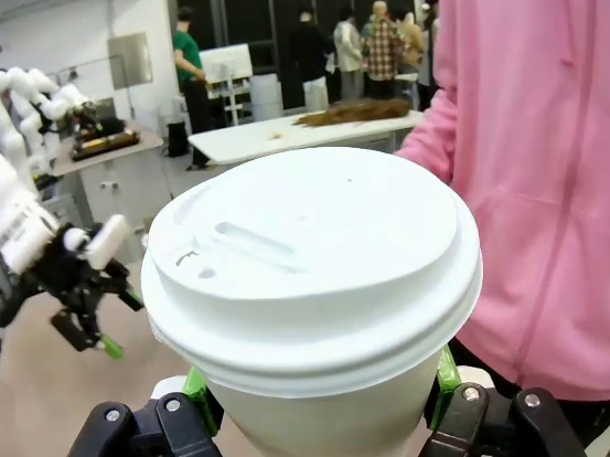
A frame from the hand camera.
The estimated depth of point x=181, y=153 from the camera is 16ft.
The estimated depth of point x=88, y=39 from the camera is 16ft.
The estimated depth of point x=319, y=55 from the camera is 14ft.
